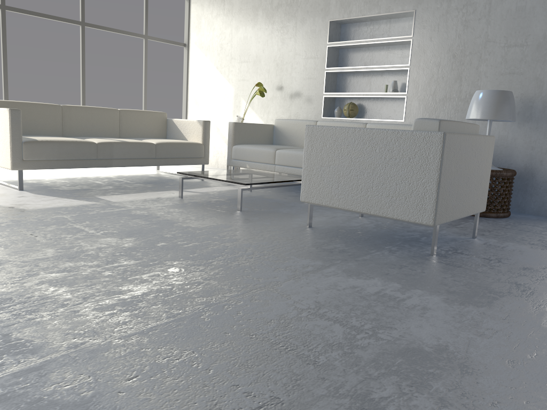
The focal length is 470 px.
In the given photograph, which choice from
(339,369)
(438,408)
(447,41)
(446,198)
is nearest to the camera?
(438,408)

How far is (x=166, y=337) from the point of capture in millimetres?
1274

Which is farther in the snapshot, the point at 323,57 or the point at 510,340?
the point at 323,57

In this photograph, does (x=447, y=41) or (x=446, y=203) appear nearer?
(x=446, y=203)

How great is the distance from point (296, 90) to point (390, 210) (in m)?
3.12

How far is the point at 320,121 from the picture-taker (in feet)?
15.5

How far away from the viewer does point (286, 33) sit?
5.21 meters

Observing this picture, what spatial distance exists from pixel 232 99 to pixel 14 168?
296 cm

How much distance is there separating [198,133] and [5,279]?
327 centimetres

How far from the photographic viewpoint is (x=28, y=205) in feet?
9.64

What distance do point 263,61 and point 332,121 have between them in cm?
137

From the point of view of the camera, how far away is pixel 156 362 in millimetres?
1139

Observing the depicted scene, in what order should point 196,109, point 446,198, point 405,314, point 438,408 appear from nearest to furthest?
1. point 438,408
2. point 405,314
3. point 446,198
4. point 196,109

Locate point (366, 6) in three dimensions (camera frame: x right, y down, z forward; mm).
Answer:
(895, -1910, 4547)

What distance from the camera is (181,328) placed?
133cm

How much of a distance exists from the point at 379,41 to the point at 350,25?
0.58m

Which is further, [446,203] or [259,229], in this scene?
[259,229]

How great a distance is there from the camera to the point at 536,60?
365 cm

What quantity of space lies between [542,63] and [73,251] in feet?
11.7

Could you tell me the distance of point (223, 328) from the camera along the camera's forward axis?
1.35m

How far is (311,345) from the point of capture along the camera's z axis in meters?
1.27

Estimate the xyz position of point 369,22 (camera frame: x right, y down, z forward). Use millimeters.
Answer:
(966, -1843, 4773)

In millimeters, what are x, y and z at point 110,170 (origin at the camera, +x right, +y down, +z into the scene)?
(-1761, -372, 5110)
